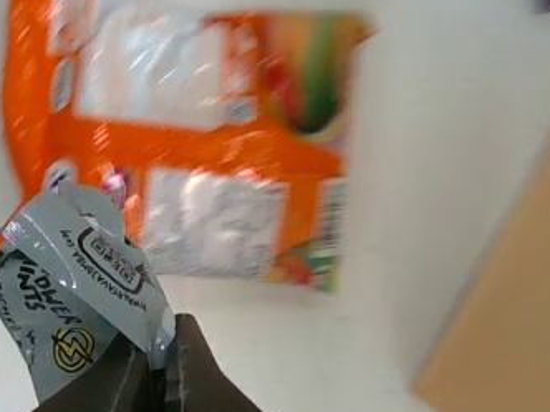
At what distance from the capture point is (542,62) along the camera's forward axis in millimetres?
360

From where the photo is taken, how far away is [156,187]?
0.27 meters

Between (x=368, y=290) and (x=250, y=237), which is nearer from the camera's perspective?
(x=250, y=237)

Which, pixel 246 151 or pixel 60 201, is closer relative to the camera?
pixel 60 201

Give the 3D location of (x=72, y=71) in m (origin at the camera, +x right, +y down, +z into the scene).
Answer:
(-0.086, -0.057, 0.270)

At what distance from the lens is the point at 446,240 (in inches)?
13.78

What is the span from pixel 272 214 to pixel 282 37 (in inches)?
3.05

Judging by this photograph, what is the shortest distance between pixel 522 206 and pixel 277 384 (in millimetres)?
152

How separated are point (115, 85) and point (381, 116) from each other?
0.447ft

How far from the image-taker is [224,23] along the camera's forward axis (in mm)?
291

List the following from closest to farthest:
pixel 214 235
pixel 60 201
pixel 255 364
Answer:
pixel 60 201, pixel 214 235, pixel 255 364

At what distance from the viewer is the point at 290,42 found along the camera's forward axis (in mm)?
293

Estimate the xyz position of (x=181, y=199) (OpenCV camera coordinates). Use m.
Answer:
(-0.040, -0.003, 0.271)

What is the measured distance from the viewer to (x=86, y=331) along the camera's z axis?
0.422 ft

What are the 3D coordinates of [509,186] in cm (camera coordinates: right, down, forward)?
(12.1, -1.0, 35.9)

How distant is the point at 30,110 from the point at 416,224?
0.20 metres

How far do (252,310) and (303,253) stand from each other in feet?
0.15

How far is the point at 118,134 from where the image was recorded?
0.27m

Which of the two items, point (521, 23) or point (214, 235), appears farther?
point (521, 23)

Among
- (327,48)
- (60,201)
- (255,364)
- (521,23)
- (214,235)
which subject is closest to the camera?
(60,201)

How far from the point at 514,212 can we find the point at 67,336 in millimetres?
273

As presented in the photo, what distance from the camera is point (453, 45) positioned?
13.61 inches

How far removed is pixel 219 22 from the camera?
0.954 ft
